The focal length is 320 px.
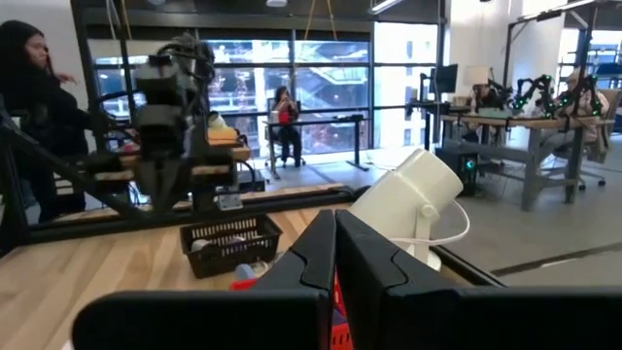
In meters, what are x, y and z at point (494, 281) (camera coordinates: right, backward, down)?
(0.248, -0.420, 0.147)

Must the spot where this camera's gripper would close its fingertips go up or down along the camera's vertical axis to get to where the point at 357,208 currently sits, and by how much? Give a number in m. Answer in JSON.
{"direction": "down", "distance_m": 0.037}

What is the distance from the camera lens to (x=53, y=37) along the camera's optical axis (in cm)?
284.3

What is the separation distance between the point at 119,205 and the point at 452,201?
2.151ft

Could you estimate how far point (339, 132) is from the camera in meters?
4.777

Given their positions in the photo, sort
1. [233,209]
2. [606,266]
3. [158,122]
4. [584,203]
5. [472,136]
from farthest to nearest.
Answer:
[472,136], [584,203], [606,266], [233,209], [158,122]

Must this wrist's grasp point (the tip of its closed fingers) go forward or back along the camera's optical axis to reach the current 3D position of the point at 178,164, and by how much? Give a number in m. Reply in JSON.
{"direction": "forward", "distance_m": 0.301}

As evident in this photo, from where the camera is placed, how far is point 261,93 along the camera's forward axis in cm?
450.1

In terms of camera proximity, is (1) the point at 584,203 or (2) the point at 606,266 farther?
(1) the point at 584,203

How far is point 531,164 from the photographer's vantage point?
3.007 metres

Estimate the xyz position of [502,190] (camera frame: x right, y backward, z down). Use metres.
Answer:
(2.181, -3.528, 0.203)

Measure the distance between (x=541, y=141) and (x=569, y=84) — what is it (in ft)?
2.227

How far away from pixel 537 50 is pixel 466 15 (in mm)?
1397

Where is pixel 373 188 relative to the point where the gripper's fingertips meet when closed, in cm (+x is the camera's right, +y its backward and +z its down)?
(8.8, -37.5, 0.6)

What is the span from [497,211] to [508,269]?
3.724 feet

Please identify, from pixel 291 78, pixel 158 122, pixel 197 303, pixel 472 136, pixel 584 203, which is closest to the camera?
pixel 197 303

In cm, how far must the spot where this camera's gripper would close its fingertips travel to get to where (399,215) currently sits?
35.3

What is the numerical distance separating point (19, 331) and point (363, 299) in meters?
0.508

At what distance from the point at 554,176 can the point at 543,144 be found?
0.427 metres

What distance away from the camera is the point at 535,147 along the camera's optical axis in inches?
117.73

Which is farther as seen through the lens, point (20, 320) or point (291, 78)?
point (291, 78)

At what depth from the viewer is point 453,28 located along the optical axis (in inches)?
194.03

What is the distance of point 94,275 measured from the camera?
0.502 m

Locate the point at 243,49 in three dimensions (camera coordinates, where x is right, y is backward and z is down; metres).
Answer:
(-0.907, -4.361, -1.700)

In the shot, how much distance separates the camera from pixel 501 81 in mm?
3768

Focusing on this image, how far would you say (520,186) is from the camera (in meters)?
3.538

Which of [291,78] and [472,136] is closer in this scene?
[472,136]
